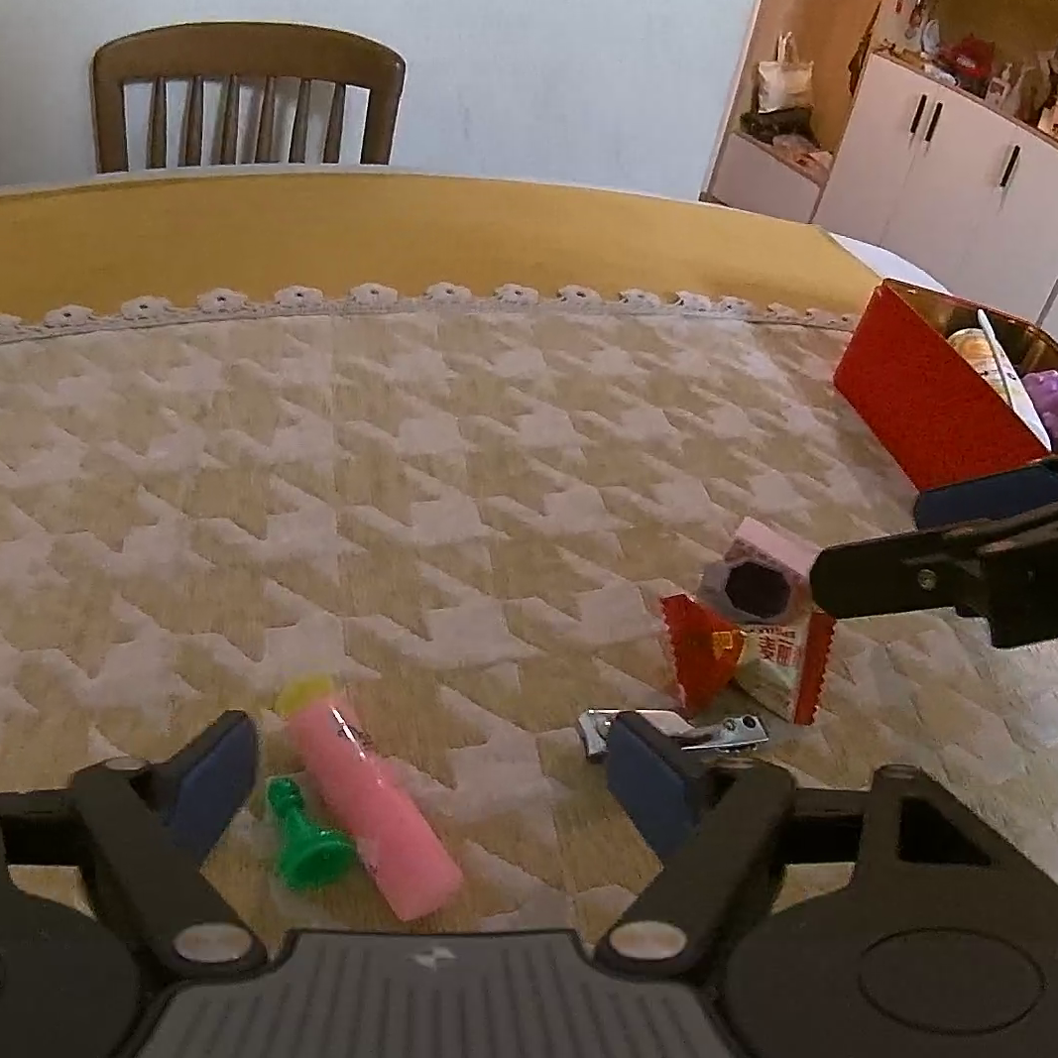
toward the pink tube, the camera-relative depth direction for the yellow cloth at <100, 246>: closer
Relative to the yellow cloth at <100, 246>, the pink tube is on the right in the image.
The vertical direction in the picture that takes the yellow cloth at <100, 246> to the pink tube is down.
